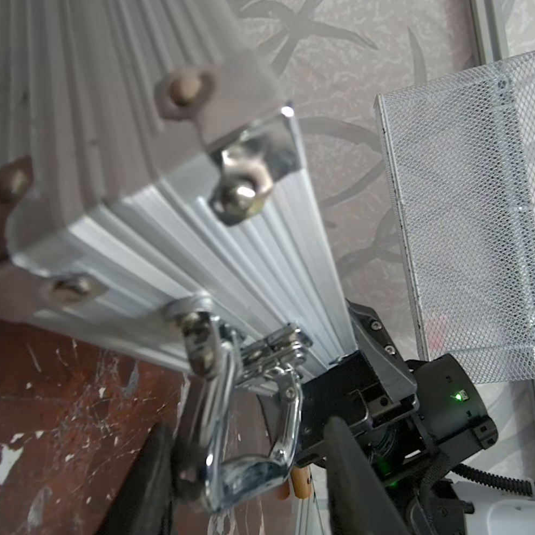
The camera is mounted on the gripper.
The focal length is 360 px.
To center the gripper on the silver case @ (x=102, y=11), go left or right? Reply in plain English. To center on the silver case @ (x=102, y=11), the arm must translate left.
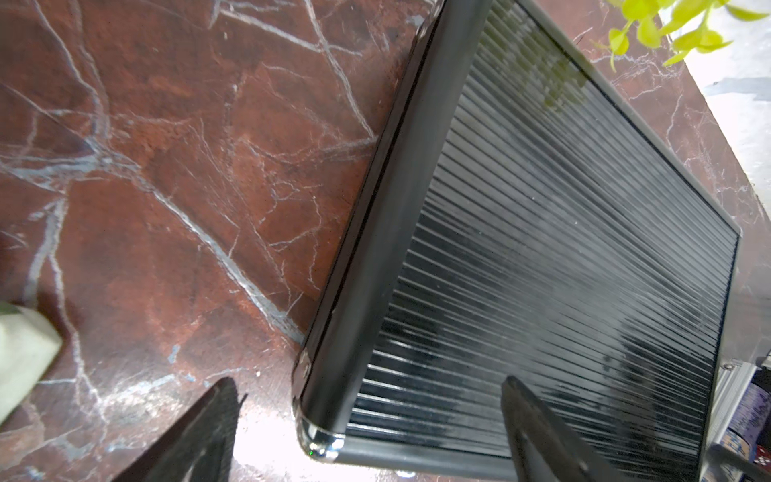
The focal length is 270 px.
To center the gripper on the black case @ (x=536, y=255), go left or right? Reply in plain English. To center on the black case @ (x=536, y=255), the arm must translate right.
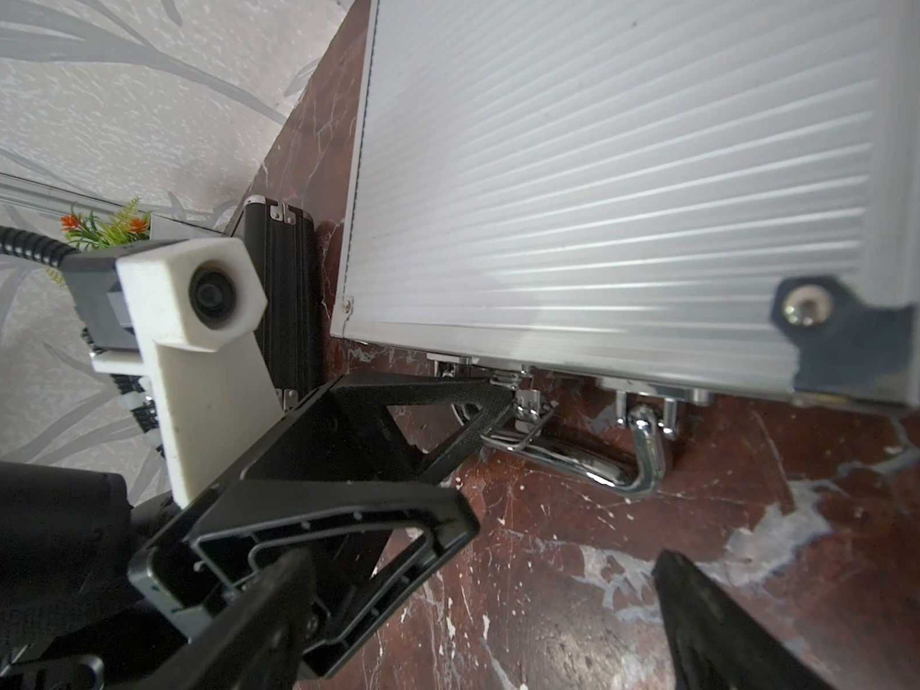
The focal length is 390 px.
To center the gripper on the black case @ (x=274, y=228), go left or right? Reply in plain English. To center on the black case @ (x=274, y=228), the arm must translate left.
